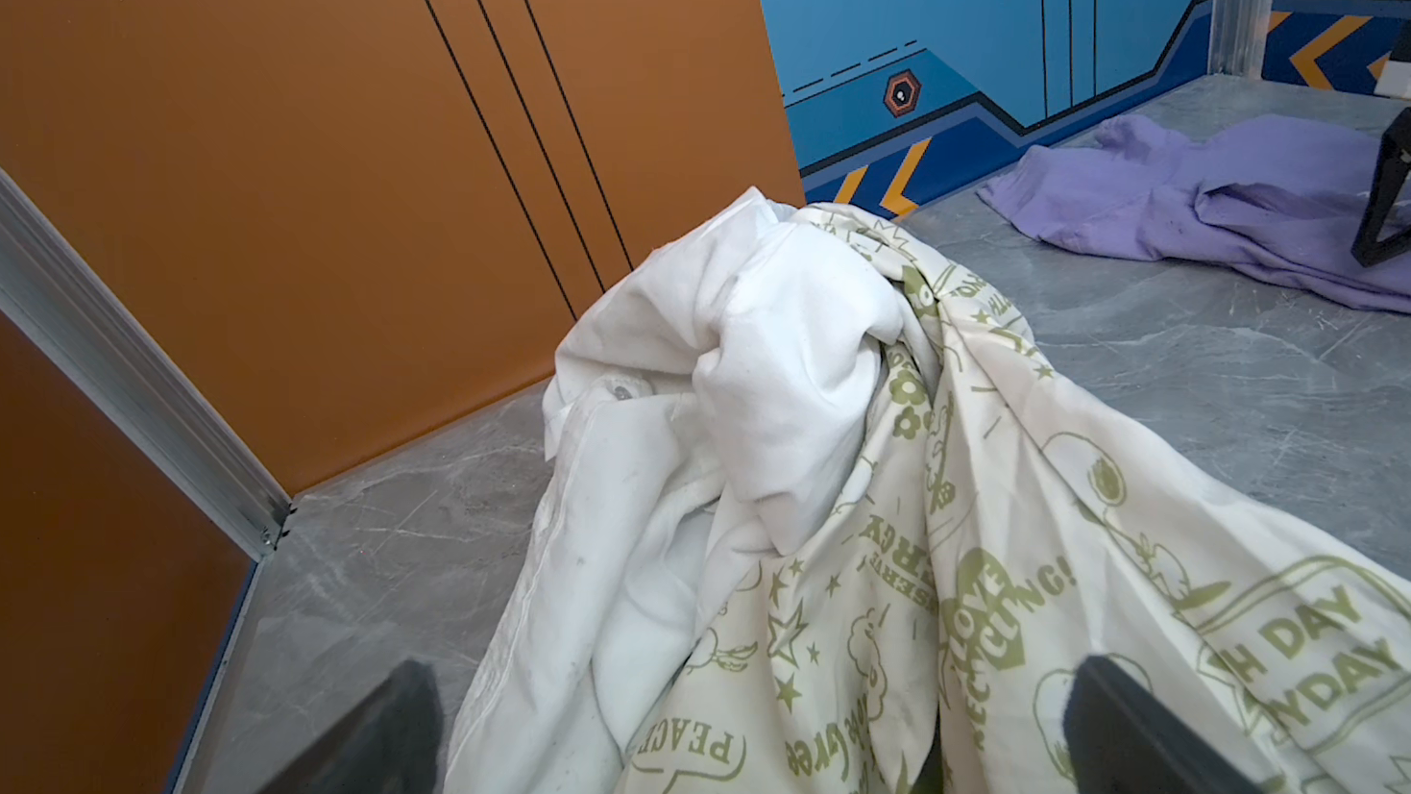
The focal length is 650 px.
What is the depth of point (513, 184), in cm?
59.7
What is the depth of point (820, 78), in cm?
66.3
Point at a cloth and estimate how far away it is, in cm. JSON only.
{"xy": [1252, 203], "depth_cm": 51.6}
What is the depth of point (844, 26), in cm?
65.0
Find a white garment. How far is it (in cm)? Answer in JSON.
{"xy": [694, 479], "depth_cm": 30.4}
